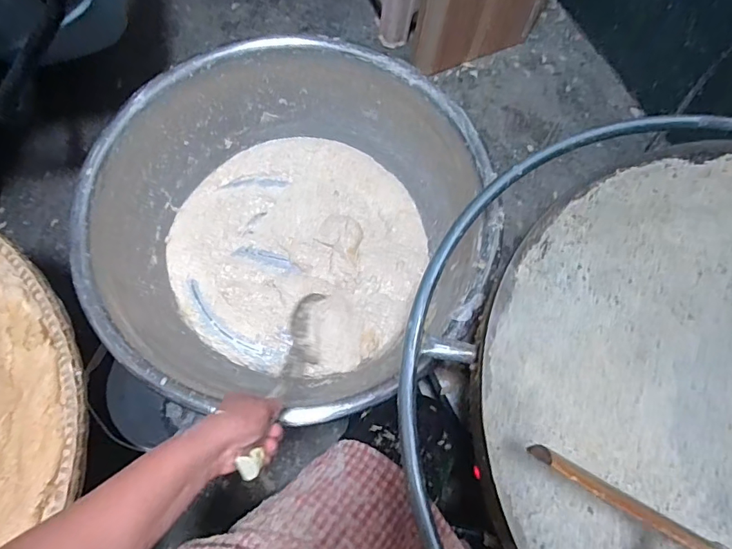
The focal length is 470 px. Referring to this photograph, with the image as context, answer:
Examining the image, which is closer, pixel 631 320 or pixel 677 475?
pixel 677 475

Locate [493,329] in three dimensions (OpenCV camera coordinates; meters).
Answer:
(0.120, 0.053, 0.467)

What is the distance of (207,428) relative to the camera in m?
0.423

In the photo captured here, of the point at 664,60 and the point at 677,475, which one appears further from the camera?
the point at 664,60

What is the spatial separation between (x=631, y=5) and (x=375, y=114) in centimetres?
79.6

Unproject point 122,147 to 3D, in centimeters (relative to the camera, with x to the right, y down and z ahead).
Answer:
(-38.2, -19.8, 71.1)

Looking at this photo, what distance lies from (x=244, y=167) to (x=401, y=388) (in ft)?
1.869

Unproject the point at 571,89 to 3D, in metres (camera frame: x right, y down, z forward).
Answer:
(0.534, -0.486, 1.298)

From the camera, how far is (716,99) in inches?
43.23

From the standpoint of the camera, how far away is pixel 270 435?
480 mm

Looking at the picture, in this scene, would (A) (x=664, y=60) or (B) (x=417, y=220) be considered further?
(A) (x=664, y=60)

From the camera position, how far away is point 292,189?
2.841 feet

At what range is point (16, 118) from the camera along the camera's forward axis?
2.844 feet

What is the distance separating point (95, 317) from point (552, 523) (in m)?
0.563

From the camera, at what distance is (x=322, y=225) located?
831 millimetres

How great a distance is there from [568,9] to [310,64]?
0.943 metres

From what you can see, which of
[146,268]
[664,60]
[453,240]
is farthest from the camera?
[664,60]

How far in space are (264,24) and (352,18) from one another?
0.796ft

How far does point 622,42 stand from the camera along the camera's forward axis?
1.262 m

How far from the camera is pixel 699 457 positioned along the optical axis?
1.434 ft

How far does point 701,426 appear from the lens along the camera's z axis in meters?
0.446

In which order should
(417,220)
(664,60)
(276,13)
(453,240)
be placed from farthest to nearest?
(276,13), (664,60), (417,220), (453,240)

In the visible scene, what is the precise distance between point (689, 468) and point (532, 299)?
0.188 m
